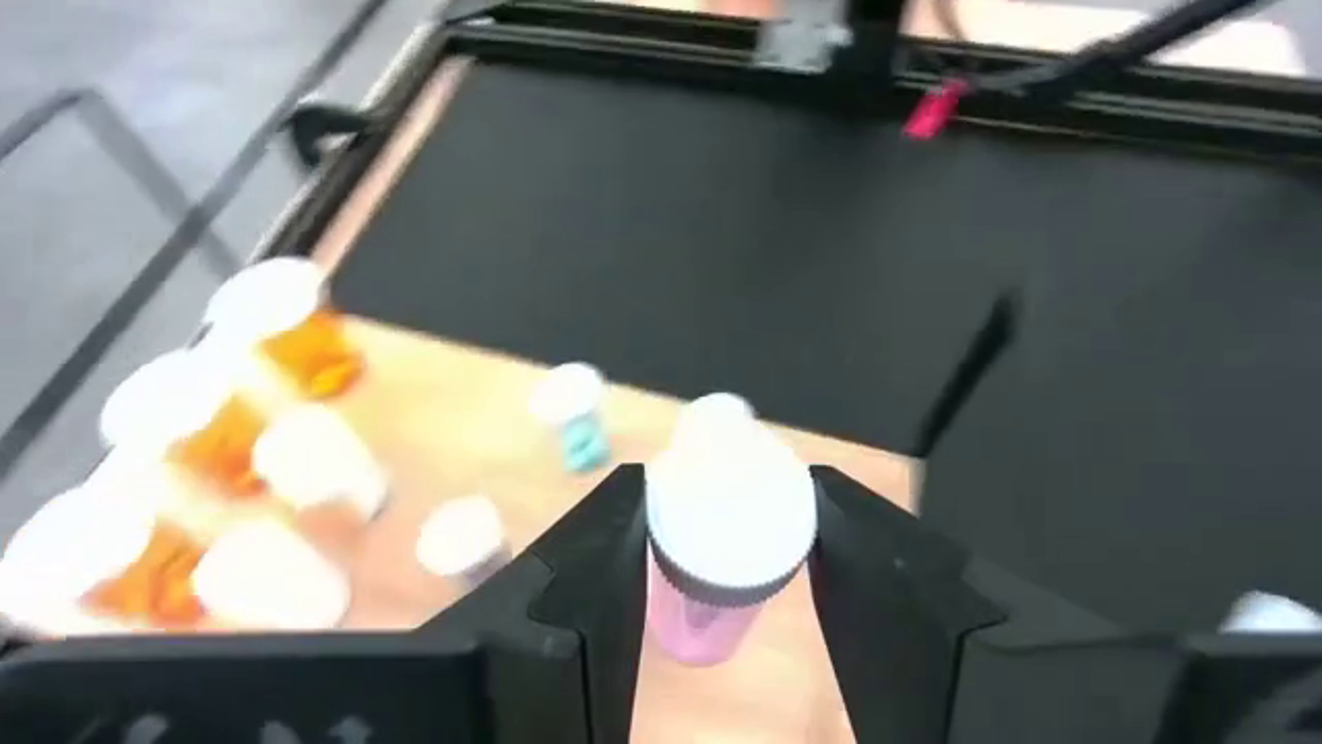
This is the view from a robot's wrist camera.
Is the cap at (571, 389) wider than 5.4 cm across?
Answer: no
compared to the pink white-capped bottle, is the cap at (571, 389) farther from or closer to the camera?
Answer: farther
